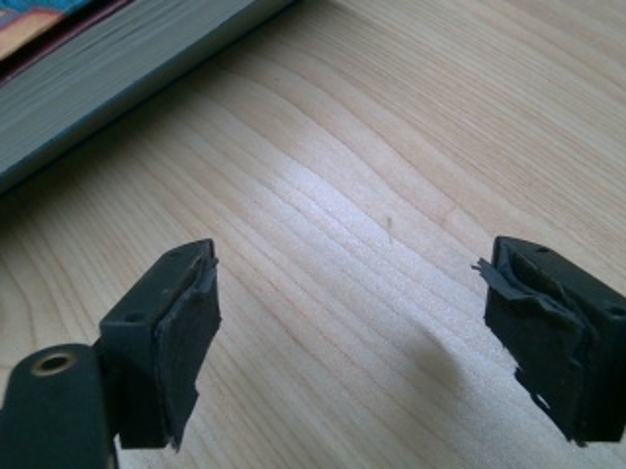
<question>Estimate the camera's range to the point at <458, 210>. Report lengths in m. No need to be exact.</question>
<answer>0.14 m</answer>
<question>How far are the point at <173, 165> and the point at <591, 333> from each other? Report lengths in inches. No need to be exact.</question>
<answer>5 in</answer>
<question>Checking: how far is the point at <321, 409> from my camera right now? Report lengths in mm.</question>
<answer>109 mm</answer>
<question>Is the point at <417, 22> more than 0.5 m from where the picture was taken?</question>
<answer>No</answer>
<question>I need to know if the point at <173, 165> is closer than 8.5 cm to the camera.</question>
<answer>No</answer>
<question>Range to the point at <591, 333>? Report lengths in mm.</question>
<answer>64 mm</answer>
